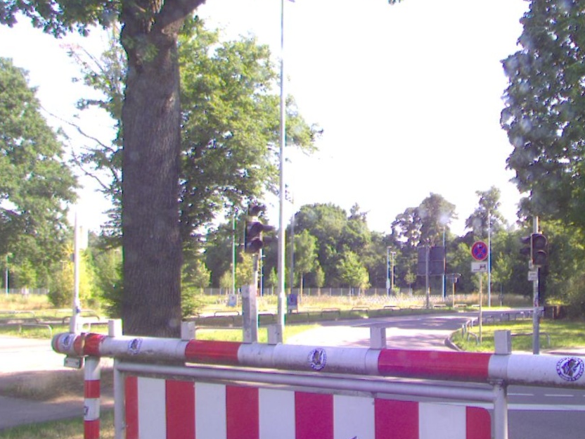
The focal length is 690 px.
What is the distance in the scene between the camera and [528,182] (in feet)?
119

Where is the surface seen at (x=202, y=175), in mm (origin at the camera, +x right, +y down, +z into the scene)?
(-3485, -1654, 28834)

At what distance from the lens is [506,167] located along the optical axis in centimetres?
3752

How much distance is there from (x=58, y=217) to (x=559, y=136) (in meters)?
37.9

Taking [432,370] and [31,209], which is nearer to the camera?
[432,370]

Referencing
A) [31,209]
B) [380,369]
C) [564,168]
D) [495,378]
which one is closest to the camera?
[495,378]

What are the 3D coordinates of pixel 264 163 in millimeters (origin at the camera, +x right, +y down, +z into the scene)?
(-1020, -2123, 28489)

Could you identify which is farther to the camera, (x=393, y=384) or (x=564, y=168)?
(x=564, y=168)

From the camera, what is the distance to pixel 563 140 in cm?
3260

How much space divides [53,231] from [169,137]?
4658cm

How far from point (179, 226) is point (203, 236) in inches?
804

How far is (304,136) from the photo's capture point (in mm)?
31151

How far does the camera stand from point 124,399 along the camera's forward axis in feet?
30.3

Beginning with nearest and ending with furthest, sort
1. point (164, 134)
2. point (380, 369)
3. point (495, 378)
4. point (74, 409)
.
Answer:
point (74, 409) < point (164, 134) < point (495, 378) < point (380, 369)

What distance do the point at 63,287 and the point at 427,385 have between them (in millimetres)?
45708

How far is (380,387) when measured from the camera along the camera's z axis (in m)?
11.0

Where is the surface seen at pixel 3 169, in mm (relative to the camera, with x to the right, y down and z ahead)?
(-18785, -2983, 49165)

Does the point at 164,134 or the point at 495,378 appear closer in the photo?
the point at 164,134

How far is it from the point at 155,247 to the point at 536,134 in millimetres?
27918

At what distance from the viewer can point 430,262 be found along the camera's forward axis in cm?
5277

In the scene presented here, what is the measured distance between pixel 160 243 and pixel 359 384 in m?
3.93

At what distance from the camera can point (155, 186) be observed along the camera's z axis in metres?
10.8

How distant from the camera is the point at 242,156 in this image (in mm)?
29051
